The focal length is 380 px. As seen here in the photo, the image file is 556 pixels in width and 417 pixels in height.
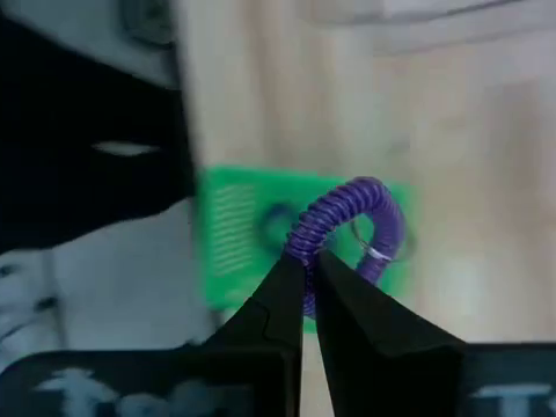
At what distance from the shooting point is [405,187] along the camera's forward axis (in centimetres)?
27.9

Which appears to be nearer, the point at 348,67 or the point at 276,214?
the point at 348,67

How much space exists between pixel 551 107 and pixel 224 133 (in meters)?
0.248

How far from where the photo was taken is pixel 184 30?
13.81 inches

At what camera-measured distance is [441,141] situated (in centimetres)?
26.6

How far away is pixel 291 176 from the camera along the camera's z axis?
299 mm

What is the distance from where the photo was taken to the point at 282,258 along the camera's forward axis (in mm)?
98

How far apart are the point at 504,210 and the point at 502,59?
9.9 centimetres

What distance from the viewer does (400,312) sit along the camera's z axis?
0.069m

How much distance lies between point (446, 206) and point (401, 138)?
0.194 ft

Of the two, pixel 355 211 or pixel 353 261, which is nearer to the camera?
pixel 355 211

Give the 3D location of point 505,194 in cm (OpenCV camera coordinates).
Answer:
(15.3, -1.0, 25.1)

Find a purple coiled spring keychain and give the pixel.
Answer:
(350,226)

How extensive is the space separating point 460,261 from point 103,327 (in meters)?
1.550

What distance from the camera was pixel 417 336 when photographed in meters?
0.060

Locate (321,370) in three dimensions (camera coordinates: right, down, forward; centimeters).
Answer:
(3.8, 14.1, 32.8)

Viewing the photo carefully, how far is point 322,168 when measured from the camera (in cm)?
30.8

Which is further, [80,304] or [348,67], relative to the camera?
[80,304]
